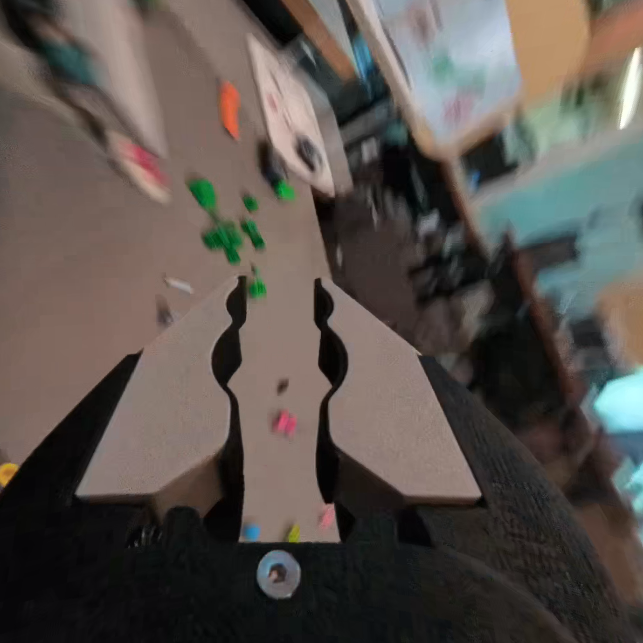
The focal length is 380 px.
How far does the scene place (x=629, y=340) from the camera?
1386 mm

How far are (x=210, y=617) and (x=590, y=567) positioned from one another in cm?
5.4

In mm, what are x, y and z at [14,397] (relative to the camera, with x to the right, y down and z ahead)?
(-156, 38, 175)

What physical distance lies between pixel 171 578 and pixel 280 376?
31.0 cm

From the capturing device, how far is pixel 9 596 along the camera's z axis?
48 millimetres

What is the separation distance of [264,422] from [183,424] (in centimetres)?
25.7

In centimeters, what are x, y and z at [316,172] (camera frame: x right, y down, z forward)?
(-1.1, -22.9, 57.0)

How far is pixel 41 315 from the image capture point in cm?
19.6

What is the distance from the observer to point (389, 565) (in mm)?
53

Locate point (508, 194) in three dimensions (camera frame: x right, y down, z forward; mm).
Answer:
(1755, -1230, 3800)

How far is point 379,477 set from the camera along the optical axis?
6.8 cm

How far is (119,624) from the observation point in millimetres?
44

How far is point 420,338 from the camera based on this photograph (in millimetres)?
3131

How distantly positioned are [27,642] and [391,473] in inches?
2.18

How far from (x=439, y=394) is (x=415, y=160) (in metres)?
2.131

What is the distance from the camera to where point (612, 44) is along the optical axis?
231.7 cm

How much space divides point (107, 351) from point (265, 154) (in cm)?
33.6

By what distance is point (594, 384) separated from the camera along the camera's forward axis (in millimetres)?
2283
